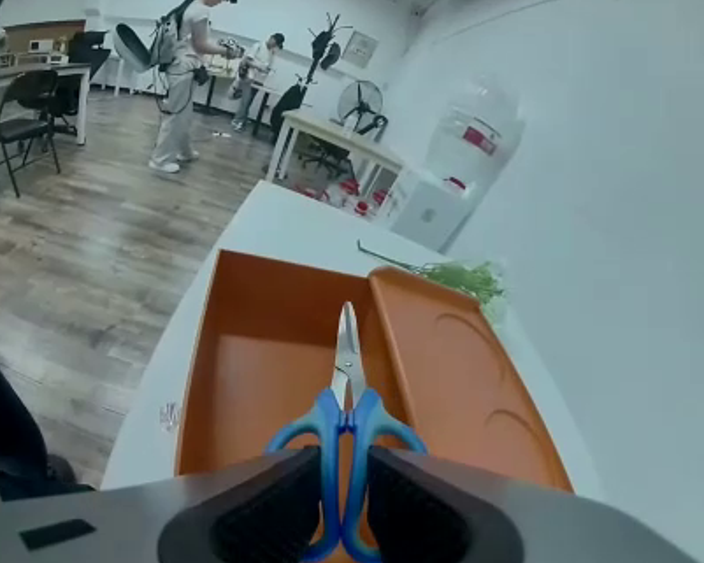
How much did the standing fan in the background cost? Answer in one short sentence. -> I can't tell the fan's price from the photo.
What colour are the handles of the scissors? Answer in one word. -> Blue
Between the point at (348, 204) and the point at (416, 279), which is nearer the lens? -> point at (416, 279)
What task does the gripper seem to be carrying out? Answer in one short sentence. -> It seems to be putting scissors into an open box or taking them out of it.
